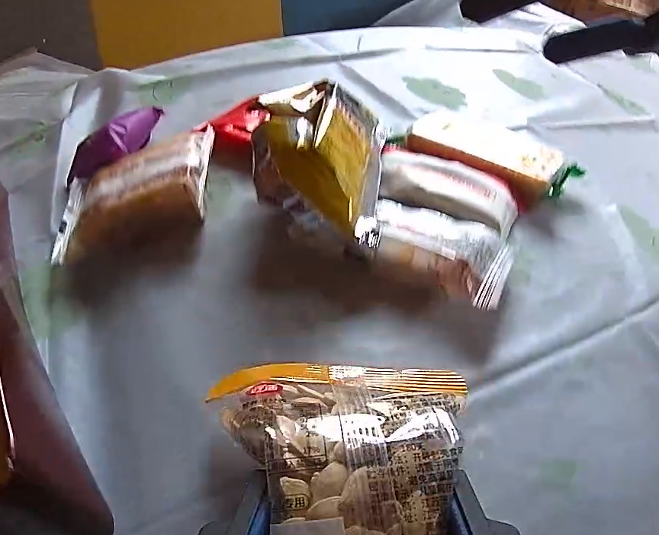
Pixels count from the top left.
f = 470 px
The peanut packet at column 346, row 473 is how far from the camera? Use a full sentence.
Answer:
Measured from the camera, the peanut packet at column 346, row 473 is 9.9 cm away.
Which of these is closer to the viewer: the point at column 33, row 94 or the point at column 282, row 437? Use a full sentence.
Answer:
Out of the point at column 33, row 94 and the point at column 282, row 437, closest to the camera is the point at column 282, row 437.
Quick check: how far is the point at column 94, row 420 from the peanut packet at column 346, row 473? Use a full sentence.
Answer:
Taking depth into account, the point at column 94, row 420 and the peanut packet at column 346, row 473 are 10.3 cm apart.
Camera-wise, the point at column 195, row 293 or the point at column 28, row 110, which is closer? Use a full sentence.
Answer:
Comparing how far the point at column 195, row 293 and the point at column 28, row 110 are from the camera, the nearer is the point at column 195, row 293.
